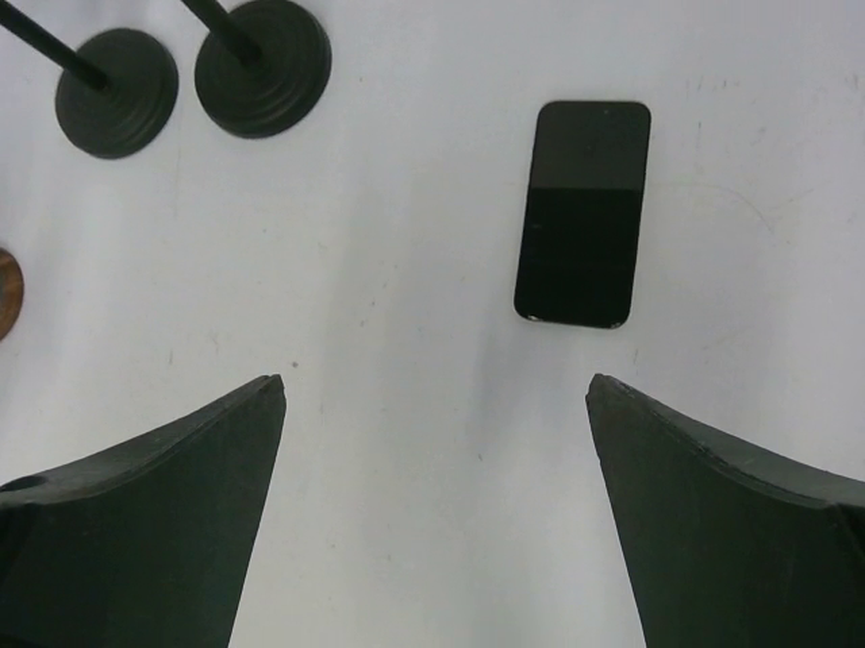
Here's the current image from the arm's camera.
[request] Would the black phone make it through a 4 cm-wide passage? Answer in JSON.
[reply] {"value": false}
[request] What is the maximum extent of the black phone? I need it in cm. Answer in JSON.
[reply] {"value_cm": 14.8}
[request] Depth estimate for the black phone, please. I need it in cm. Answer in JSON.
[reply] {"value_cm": 33.4}
